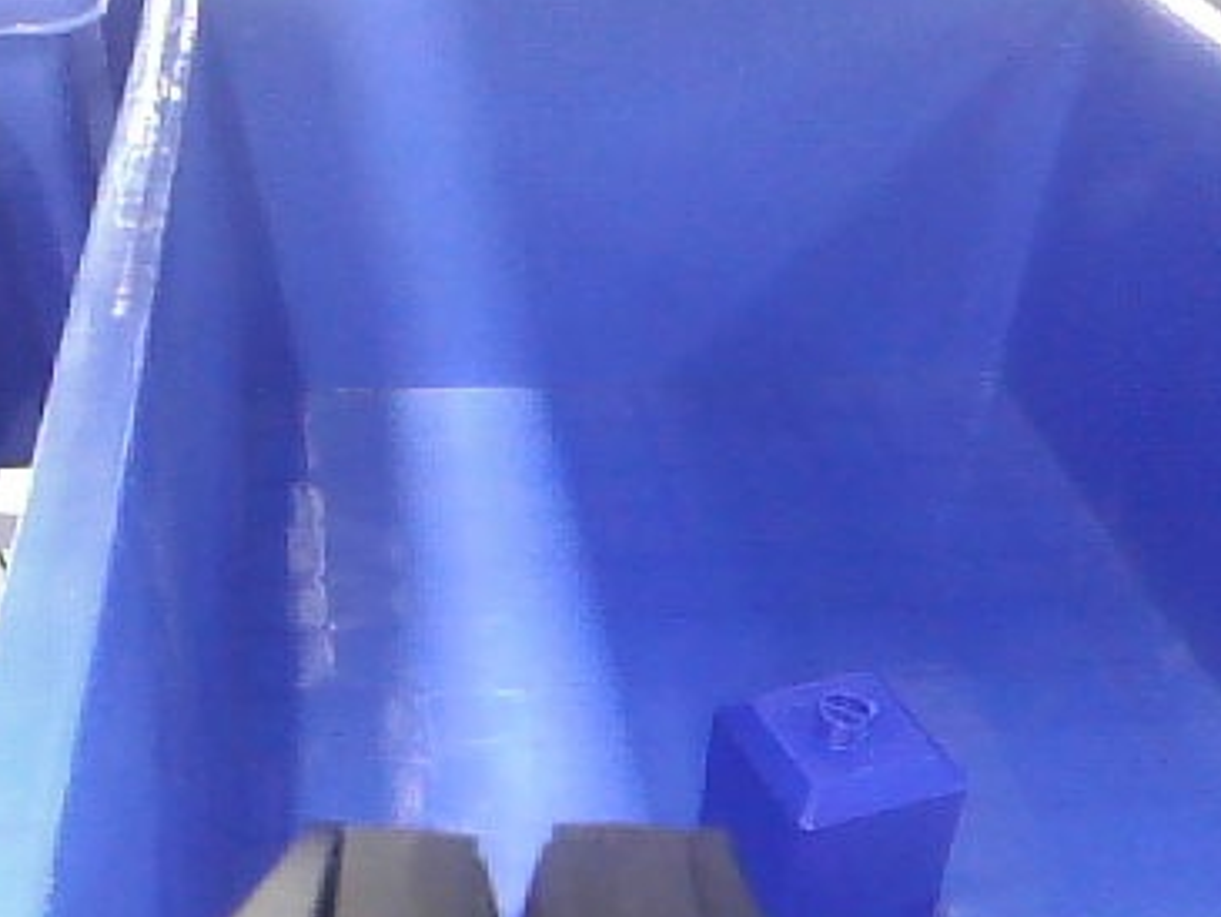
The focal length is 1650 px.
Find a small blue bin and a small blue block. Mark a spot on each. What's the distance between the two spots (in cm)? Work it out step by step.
Small blue bin: at (590, 353), depth ≈ 66.8 cm
Small blue block: at (837, 798), depth ≈ 37.4 cm
Gap across the image ≈ 14.1 cm
Depth gap = 66.8 - 37.4 = 29.4 cm
Straight-line distance = √(gap across the image² + depth gap²) = √(14.1² + 29.4²) = 32.6 cm
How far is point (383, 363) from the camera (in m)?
0.664
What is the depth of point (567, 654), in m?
0.536
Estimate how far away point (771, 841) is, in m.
0.385
